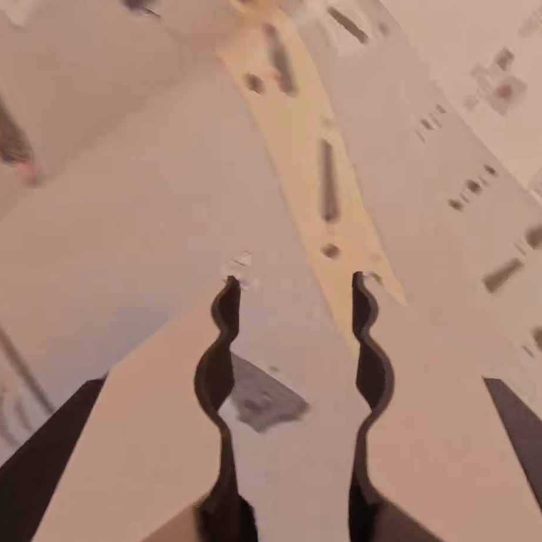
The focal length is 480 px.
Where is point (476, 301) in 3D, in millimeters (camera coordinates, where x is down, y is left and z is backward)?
(15, -94, -210)

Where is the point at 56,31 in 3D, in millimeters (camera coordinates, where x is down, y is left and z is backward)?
(-97, 87, -216)

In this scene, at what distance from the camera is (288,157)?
194 millimetres

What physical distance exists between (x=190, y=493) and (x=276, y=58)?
0.568 feet

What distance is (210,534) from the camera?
0.068m

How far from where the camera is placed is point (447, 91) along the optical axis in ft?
0.761

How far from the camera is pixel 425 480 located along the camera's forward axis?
6.8 cm

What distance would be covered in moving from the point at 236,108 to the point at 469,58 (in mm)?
123

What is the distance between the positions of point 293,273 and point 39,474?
13.4 centimetres

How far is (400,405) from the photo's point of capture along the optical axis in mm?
83

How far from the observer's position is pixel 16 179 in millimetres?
212

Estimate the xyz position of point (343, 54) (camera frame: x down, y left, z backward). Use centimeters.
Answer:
(-8.5, -3.1, -20.0)

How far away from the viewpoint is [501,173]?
8.76 inches

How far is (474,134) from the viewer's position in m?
0.226

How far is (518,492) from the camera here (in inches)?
2.58
